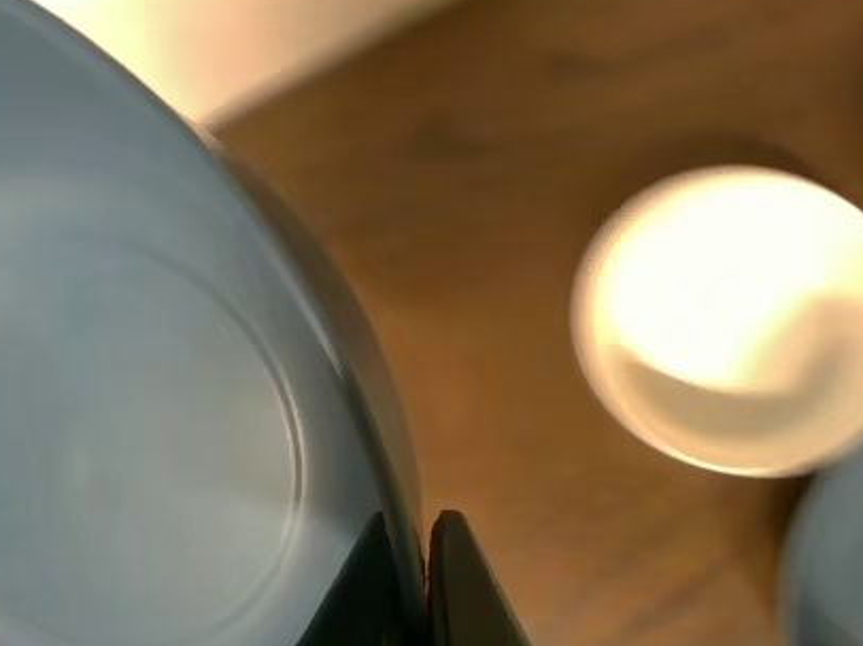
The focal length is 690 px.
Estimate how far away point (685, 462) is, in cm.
30.5
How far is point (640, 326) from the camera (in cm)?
32.4
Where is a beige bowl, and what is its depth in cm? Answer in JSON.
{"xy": [753, 326], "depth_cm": 30.8}
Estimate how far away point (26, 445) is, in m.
0.142
